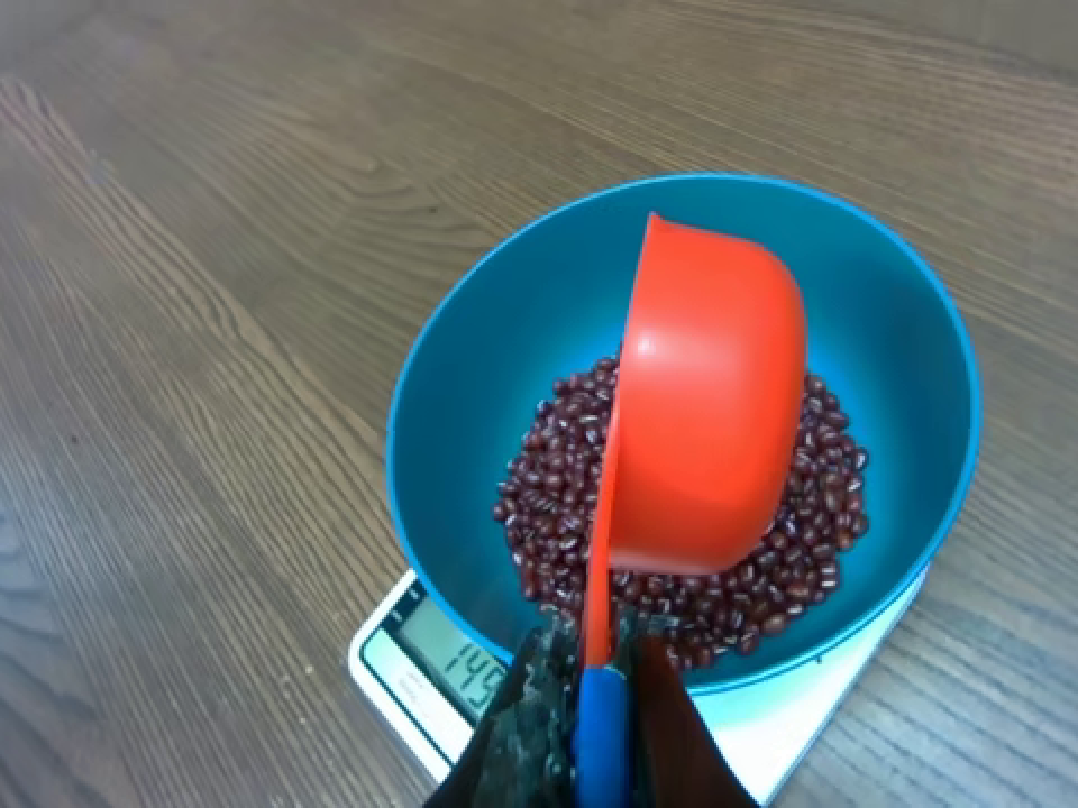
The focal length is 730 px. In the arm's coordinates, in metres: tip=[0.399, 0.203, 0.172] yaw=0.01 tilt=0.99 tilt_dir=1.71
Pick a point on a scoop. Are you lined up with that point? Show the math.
Scoop: pixel (701, 405)
Going straight down, the gripper lands at: (720, 774)
Error right in the image: about 0.014 m (measured in the arm's xy plane; from this camera angle, the point appears left of the landing spot)
Error up in the image: about 0.039 m
Image right, in the arm's axes = (cos(yaw), sin(yaw)) = (cos(0.01), sin(0.01)) = (1.000, 0.010)
Image up, in the arm's axes = (-sin(yaw), cos(yaw)) = (-0.010, 1.000)
Move = error right * image right + error up * image up = 0.014 * (1.000, 0.010) + 0.039 * (-0.010, 1.000) = (0.014, 0.039) m
Target = tip + move = (0.399, 0.203) + (0.014, 0.039) = (0.413, 0.242) m
Distance to move = sqrt(0.014^2 + 0.039^2) = 0.041 m
Lined up (within 0.02 m)? 0.041 >= 0.02, so no
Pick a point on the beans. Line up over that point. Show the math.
Beans: pixel (553, 485)
Going straight down, the gripper lands at: (720, 774)
Error right in the image: about -0.046 m
Error up in the image: about 0.085 m
Image right, in the arm's axes = (cos(yaw), sin(yaw)) = (cos(0.01), sin(0.01)) = (1.000, 0.010)
Image up, in the arm's axes = (-sin(yaw), cos(yaw)) = (-0.010, 1.000)
Move = error right * image right + error up * image up = -0.046 * (1.000, 0.010) + 0.085 * (-0.010, 1.000) = (-0.047, 0.085) m
Target = tip + move = (0.399, 0.203) + (-0.047, 0.085) = (0.352, 0.288) m
Distance to move = sqrt((-0.047)^2 + 0.085^2) = 0.097 m
Lined up before the move (within 0.02 m)? 0.097 >= 0.02, so no
